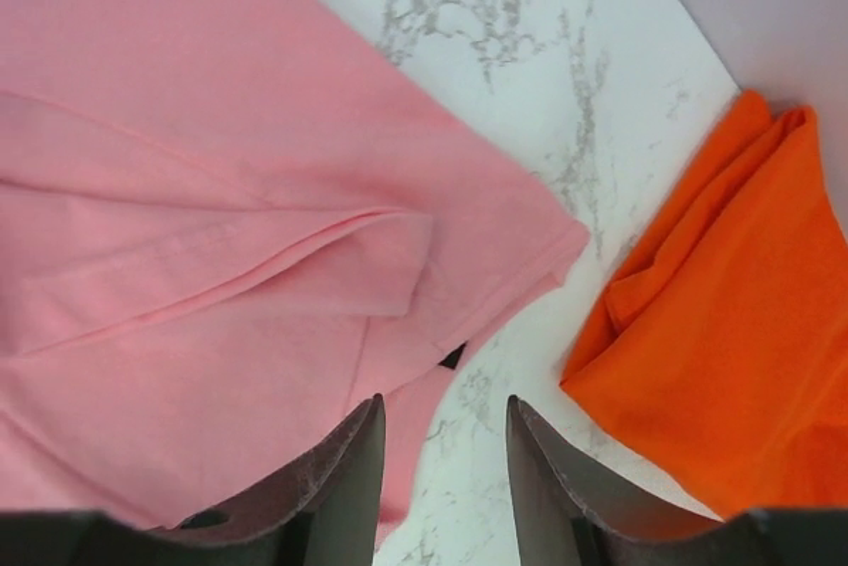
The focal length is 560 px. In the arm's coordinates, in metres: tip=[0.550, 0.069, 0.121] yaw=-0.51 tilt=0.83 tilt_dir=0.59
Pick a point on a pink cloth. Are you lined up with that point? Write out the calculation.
Pink cloth: at (253, 231)
Where the gripper would land if it went straight down: (341, 355)
Gap right in the image ≈ -0.035 m
Gap up in the image ≈ 0.052 m
Image right, in the arm's axes = (cos(yaw), sin(yaw)) = (cos(-0.51), sin(-0.51)) = (0.873, -0.488)
Image up, in the arm's axes = (-sin(yaw), cos(yaw)) = (0.488, 0.873)
Move = gap right * image right + gap up * image up = -0.035 * (0.873, -0.488) + 0.052 * (0.488, 0.873) = (-0.005, 0.062) m
New position = tip + move = (0.550, 0.069) + (-0.005, 0.062) = (0.545, 0.131) m
Length of the move = sqrt((-0.005)^2 + 0.062^2) = 0.062 m
Lined up (within 0.02 m)? 0.062 >= 0.02, so no
